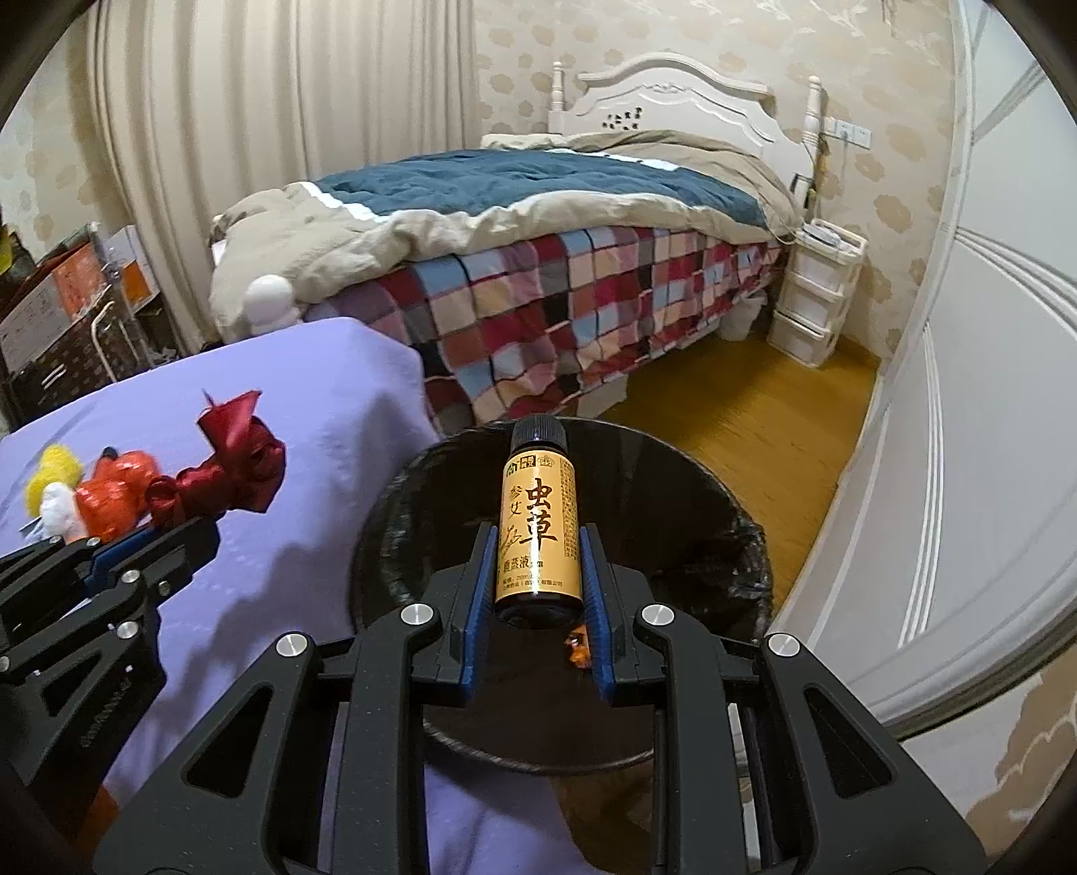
Looking through the camera, the ribbon at x=233, y=465 is about 125 millimeters away.
Of the gold label at x=539, y=526 and the bin at x=707, y=512, the one nearer the lens is the gold label.
For the gold label at x=539, y=526, the width is 22 millimeters.
